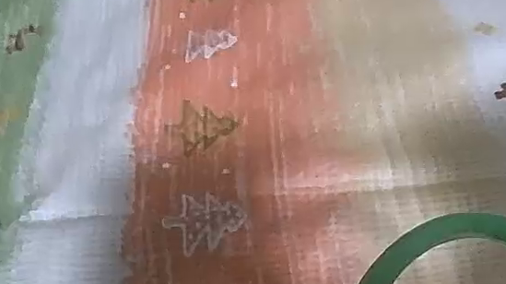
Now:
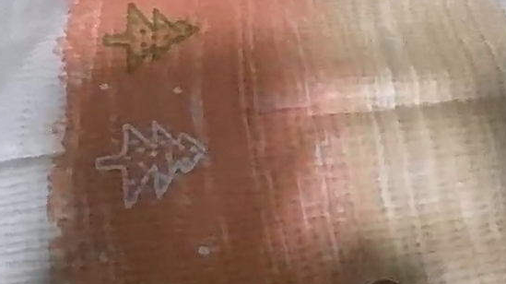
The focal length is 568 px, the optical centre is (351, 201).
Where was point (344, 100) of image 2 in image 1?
[353, 182]
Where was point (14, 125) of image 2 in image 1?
[91, 190]
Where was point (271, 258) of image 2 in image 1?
out of view
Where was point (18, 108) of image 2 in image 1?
[94, 177]
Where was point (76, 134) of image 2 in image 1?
[143, 199]
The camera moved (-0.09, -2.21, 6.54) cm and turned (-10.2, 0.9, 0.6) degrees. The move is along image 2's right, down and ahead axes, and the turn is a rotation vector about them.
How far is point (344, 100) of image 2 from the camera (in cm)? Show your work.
Same point in image 1: (353, 182)
Lens distortion: small
Corrected for the turn = (353, 182) rotated by (10.2, -0.9, -0.6) degrees = (343, 79)
Shift in y = 79 - 100 = -21 px
Pixels from centre = 79 - 201 = -122 px
Depth = (focal length × move down - pixels from centre × move ahead) / shift = (568 × (-2.21) - (-122) × 6.54) / (-21) = (-1255.28 - (-797.88)) / (-21) = -457.4 / (-21) = 21.8 cm
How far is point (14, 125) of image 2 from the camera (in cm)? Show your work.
Same point in image 1: (91, 190)
Lens distortion: too large to triangulate
Depth by eye ≈ 21.1 cm
